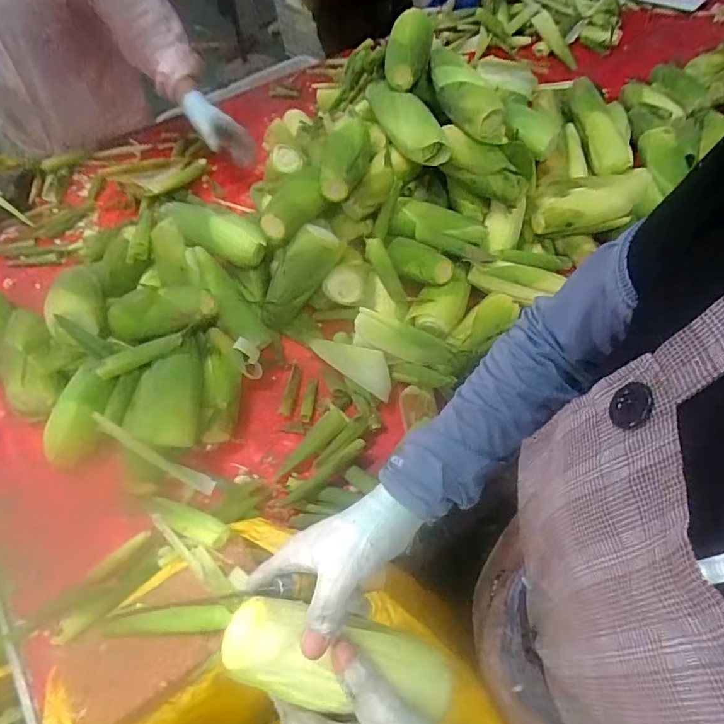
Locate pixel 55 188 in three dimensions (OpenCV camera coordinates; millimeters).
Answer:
(-679, -383, 1137)

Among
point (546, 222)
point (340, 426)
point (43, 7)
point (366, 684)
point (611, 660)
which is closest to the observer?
point (611, 660)

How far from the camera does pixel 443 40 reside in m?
1.169

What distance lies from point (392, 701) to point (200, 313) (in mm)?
562

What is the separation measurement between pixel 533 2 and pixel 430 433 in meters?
1.220

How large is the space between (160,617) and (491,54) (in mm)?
1284

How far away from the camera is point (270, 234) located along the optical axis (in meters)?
0.778

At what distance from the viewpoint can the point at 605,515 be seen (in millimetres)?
226

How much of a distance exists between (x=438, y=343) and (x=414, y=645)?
1.539 feet

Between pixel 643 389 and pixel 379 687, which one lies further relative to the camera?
pixel 379 687

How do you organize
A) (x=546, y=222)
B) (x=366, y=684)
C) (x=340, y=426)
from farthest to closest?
1. (x=546, y=222)
2. (x=340, y=426)
3. (x=366, y=684)

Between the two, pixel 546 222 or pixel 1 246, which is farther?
pixel 1 246

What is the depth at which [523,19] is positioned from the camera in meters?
1.133

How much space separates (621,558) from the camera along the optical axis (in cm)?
21.6

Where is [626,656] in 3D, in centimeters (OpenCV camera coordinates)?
(12.1, 13.5, 20.7)

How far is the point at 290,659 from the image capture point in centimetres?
30.8

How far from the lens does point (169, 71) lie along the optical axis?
1.030 m

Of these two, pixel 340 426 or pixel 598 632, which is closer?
pixel 598 632

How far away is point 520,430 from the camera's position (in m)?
0.396

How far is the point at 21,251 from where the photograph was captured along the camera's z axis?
3.362ft

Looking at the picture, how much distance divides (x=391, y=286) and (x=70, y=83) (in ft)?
2.820

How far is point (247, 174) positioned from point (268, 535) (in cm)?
82.6

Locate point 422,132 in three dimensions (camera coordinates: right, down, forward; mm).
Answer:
(100, -368, 784)
